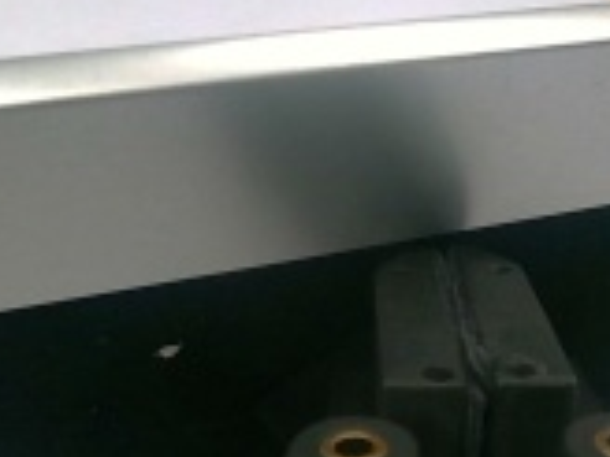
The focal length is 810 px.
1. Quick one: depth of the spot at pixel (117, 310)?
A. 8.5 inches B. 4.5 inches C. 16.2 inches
B
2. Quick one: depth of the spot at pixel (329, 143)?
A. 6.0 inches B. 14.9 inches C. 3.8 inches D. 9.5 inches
C
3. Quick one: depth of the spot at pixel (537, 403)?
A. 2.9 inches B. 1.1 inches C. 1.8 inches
A
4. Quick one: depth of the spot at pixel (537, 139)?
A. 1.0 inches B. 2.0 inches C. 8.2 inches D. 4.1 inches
D
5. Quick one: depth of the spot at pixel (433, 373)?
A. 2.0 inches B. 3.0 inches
B
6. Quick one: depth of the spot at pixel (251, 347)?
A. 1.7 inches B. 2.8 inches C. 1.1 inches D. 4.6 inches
D
